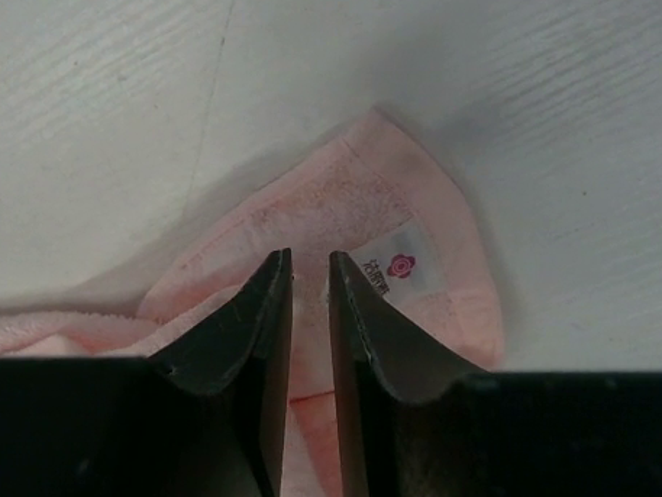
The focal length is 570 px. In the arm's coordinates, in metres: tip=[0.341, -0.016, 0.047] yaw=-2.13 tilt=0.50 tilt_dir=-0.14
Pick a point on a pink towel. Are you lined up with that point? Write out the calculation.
Pink towel: at (368, 194)
Where the gripper would land: (336, 203)
Error right in the image ≈ 0.010 m
Error up in the image ≈ 0.004 m
Image right, in the arm's axes = (cos(yaw), sin(yaw)) = (cos(-2.13), sin(-2.13)) = (-0.531, -0.848)
Image up, in the arm's axes = (-sin(yaw), cos(yaw)) = (0.848, -0.531)
Move = error right × image right + error up × image up = 0.010 × (-0.531, -0.848) + 0.004 × (0.848, -0.531) = (-0.002, -0.011) m
Goal = tip + move = (0.341, -0.016) + (-0.002, -0.011) = (0.339, -0.027) m
Length of the move = √((-0.002)² + (-0.011)²) = 0.011 m
Lined up (within 0.02 m)? 0.011 < 0.02, so yes
